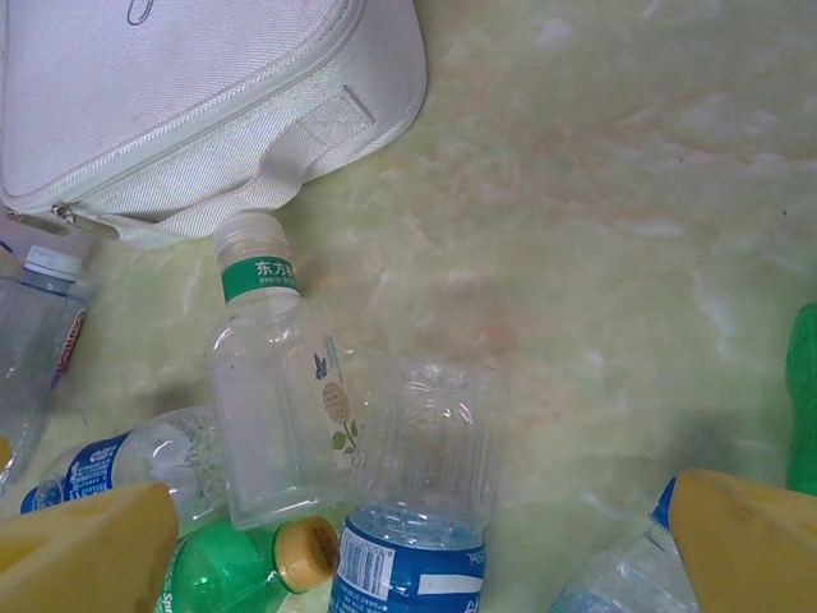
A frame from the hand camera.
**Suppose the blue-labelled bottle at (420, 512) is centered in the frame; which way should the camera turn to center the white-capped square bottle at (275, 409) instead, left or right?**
left

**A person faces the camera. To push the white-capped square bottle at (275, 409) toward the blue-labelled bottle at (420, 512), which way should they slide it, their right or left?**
left

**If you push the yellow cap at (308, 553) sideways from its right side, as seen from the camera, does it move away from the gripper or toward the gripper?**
away from the gripper

